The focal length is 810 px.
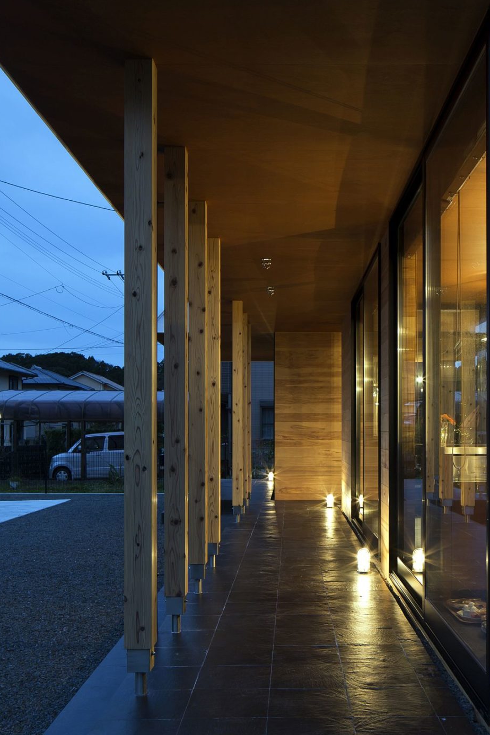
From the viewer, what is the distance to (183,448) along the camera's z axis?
4.41 meters

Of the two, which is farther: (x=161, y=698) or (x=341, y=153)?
(x=341, y=153)

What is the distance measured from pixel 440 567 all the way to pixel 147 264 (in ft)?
7.37

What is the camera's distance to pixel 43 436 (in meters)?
21.7

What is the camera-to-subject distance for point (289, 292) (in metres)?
9.22

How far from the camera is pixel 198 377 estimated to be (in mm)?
5351

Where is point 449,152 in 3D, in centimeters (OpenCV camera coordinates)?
(99, -104, 392)

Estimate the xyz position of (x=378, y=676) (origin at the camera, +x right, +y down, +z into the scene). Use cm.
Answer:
(60, 139, 369)

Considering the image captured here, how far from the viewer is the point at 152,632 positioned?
11.1 feet

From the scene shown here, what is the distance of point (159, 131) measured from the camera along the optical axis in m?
4.23

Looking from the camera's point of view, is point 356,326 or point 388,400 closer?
point 388,400

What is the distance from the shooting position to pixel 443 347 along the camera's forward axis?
4.21 metres

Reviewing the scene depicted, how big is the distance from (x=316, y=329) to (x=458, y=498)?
8690 mm

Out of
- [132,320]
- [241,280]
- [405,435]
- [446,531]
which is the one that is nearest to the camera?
[132,320]

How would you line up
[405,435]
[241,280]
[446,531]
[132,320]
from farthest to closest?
[241,280] → [405,435] → [446,531] → [132,320]

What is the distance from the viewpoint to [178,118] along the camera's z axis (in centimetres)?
404

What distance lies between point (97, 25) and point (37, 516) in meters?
10.6

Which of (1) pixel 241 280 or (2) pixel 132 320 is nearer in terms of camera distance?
(2) pixel 132 320

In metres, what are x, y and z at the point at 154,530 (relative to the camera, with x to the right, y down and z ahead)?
(-0.37, 0.67, 3.33)

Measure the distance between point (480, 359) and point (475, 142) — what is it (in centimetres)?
92

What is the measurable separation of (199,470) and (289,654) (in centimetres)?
150

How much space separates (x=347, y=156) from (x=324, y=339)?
816 cm

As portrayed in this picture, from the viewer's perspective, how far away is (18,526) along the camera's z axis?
11609 mm
